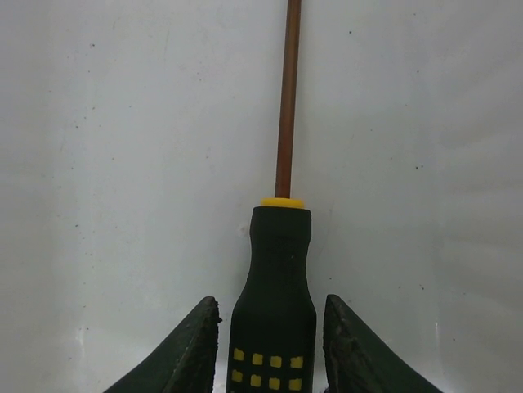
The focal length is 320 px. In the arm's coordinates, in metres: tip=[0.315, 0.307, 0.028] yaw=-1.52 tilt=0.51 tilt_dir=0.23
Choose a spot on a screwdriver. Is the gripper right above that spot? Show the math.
Screwdriver: pixel (273, 321)
Spot straight below the gripper: (271, 313)
Gap right in the image ≈ 0.002 m
Gap up in the image ≈ 0.001 m
Image right, in the arm's axes = (cos(yaw), sin(yaw)) = (cos(-1.52), sin(-1.52)) = (0.051, -0.999)
Image up, in the arm's axes = (-sin(yaw), cos(yaw)) = (0.999, 0.051)
Move = gap right · image right + gap up · image up = 0.002 · (0.051, -0.999) + 0.001 · (0.999, 0.051) = (0.001, -0.002) m
Target = tip + move = (0.315, 0.307) + (0.001, -0.002) = (0.316, 0.305) m
Distance to move = √(0.001² + (-0.002)²) = 0.002 m
Lined up (within 0.02 m)? 0.002 < 0.02, so yes
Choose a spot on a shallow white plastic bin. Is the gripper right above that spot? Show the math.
Shallow white plastic bin: pixel (140, 104)
Spot straight below the gripper: (271, 313)
Gap right in the image ≈ -0.048 m
Gap up in the image ≈ 0.071 m
Image right, in the arm's axes = (cos(yaw), sin(yaw)) = (cos(-1.52), sin(-1.52)) = (0.051, -0.999)
Image up, in the arm's axes = (-sin(yaw), cos(yaw)) = (0.999, 0.051)
Move = gap right · image right + gap up · image up = -0.048 · (0.051, -0.999) + 0.071 · (0.999, 0.051) = (0.068, 0.052) m
Target = tip + move = (0.315, 0.307) + (0.068, 0.052) = (0.383, 0.359) m
Distance to move = √(0.068² + 0.052²) = 0.086 m
Lined up (within 0.02 m)? 0.086 ≥ 0.02, so no
